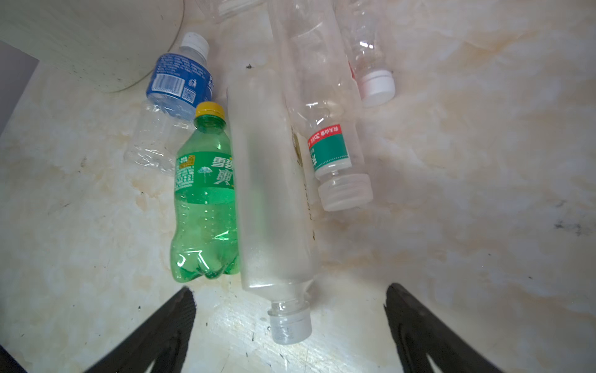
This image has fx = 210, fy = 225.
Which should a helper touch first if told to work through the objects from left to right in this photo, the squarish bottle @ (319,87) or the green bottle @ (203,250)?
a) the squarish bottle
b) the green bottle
b)
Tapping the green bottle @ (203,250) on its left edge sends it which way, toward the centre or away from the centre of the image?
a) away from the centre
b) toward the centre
b)
